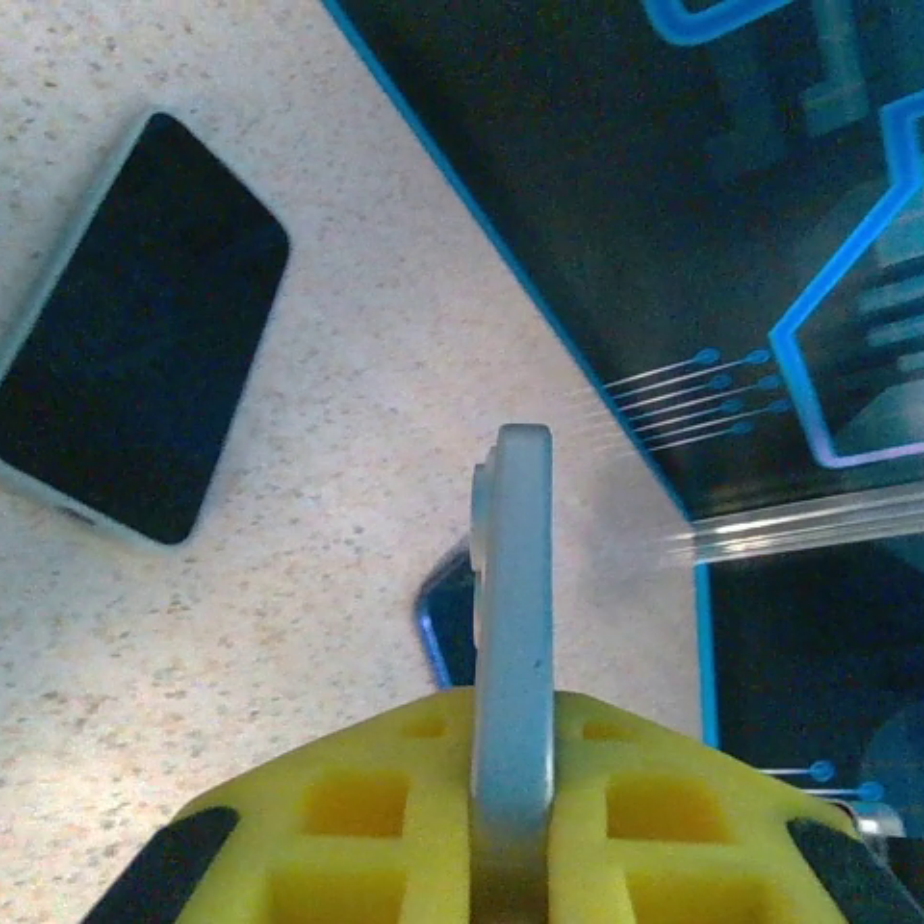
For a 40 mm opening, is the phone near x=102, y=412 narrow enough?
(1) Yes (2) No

(2)

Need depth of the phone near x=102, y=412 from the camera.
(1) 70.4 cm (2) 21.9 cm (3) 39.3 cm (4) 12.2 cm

(2)

